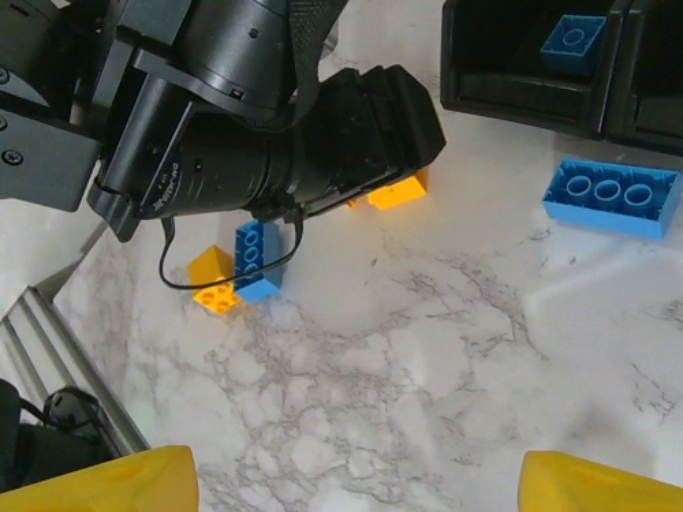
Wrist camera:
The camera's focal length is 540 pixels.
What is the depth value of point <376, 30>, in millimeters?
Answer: Around 521 millimeters
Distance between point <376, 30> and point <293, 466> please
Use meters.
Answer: Around 0.401 meters
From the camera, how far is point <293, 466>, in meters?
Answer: Around 0.338 meters
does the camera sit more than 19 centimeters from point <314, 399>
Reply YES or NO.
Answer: YES
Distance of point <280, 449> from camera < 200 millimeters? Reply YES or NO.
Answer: NO
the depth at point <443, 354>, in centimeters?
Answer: Around 31.9 centimeters
